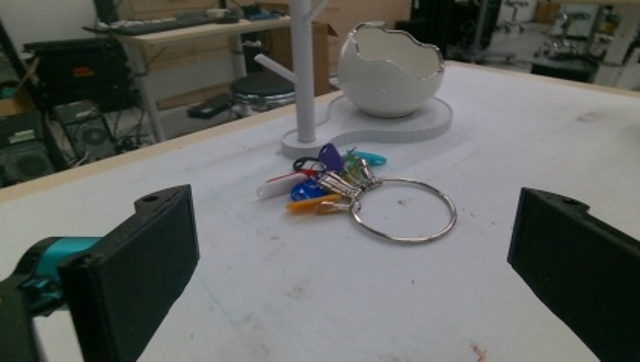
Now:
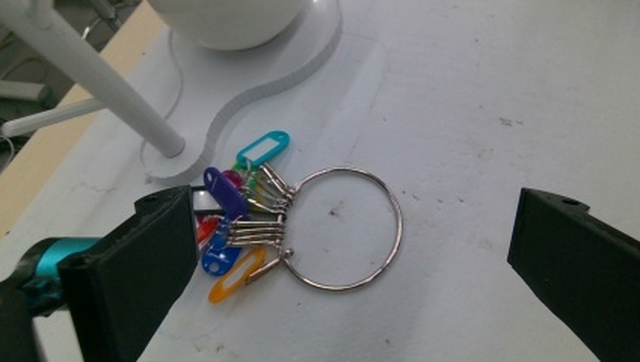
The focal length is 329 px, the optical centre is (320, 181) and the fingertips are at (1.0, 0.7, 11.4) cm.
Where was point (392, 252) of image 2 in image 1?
[438, 233]
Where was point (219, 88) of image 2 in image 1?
[351, 125]
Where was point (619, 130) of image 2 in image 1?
out of view
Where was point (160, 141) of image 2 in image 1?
[305, 130]
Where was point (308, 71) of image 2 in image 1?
[415, 137]
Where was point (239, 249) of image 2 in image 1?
[321, 192]
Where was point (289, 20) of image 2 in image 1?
[413, 107]
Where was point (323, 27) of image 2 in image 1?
[436, 120]
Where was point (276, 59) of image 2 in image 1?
[397, 125]
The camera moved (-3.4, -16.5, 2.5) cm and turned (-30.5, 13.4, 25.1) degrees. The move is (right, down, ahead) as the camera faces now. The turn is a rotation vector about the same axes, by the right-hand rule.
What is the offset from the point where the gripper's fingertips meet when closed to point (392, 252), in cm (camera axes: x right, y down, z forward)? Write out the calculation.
Same point in image 1: (438, 233)
Lens distortion: small
Without the rotation = (438, 233) rotated by (30.5, -13.4, -25.1) degrees = (335, 16)
Parallax in y = 16 − 252 = -236 px
Pixels from centre = 16 − 181 = -165 px
Depth = (focal length × move down − pixels from centre × move ahead) ÷ parallax = (329 × (-16.5) − (-165) × 2.5) ÷ (-236) = (-5428.5 − (-412.5)) ÷ (-236) = -5016 ÷ (-236) = 21.3 cm
Right of the camera = (x − centre x) × depth ÷ focal length = (392 − 320) × 21.3 ÷ 329 = 4.7 cm
Down from the camera = (y − centre y) × depth ÷ focal length = (252 − 181) × 21.3 ÷ 329 = 4.6 cm
From the fingertips = (right, down, depth) − fingertips = (4.7, 4.6, 21.3) − (1.0, 0.7, 11.4) = (3.7, 3.9, 9.9) cm
Would closing now pinch that exact spot? no
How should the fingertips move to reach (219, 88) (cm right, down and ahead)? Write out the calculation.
Same point in image 1: (351, 125)
Lens distortion: small
Without the rotation = (351, 125) rotated by (30.5, -13.4, -25.1) degrees = (189, -85)
Parallax in y = -85 − 88 = -173 px
Pixels from centre = -85 − 181 = -266 px
Depth = (focal length × move down − pixels from centre × move ahead) ÷ parallax = (329 × (-16.5) − (-266) × 2.5) ÷ (-173) = (-5428.5 − (-665)) ÷ (-173) = -4763.5 ÷ (-173) = 27.5 cm
Right of the camera = (x − centre x) × depth ÷ focal length = (219 − 320) × 27.5 ÷ 329 = -8.4 cm
Down from the camera = (y − centre y) × depth ÷ focal length = (88 − 181) × 27.5 ÷ 329 = -7.8 cm
From the fingertips = (right, down, depth) − fingertips = (-8.4, -7.8, 27.5) − (1.0, 0.7, 11.4) = (-9.4, -8.5, 16.1) cm
Would closing now pinch that exact spot? no
